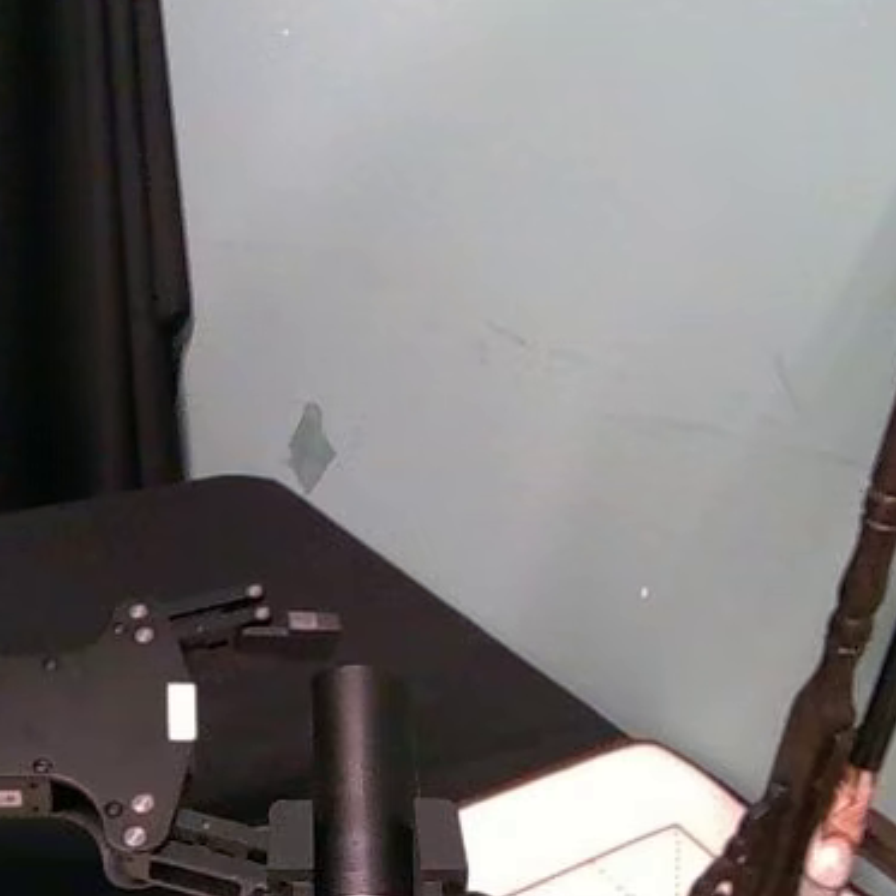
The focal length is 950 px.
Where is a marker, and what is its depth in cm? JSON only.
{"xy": [361, 784], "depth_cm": 16.2}
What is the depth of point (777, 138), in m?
0.376
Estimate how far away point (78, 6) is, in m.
0.765
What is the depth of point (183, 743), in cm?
28.0
